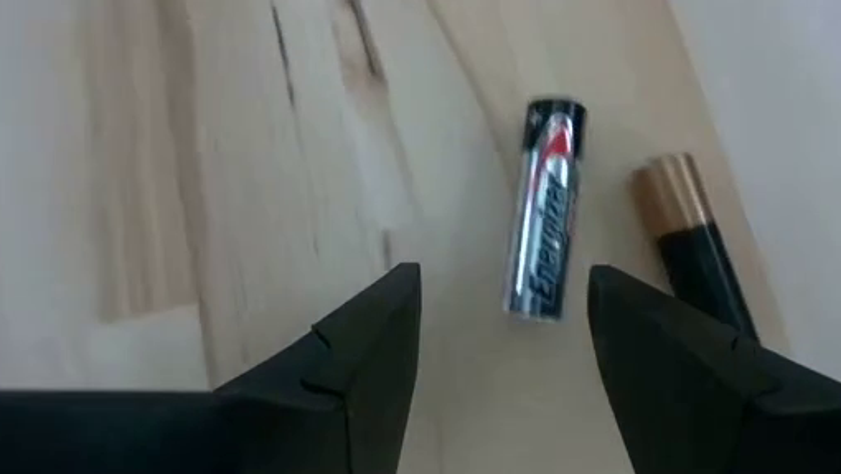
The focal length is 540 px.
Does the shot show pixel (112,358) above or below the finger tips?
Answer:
below
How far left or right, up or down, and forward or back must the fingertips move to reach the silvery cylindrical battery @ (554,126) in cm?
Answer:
right: 1 cm, then up: 3 cm, then forward: 2 cm
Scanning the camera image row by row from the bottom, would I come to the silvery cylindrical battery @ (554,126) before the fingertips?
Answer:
no
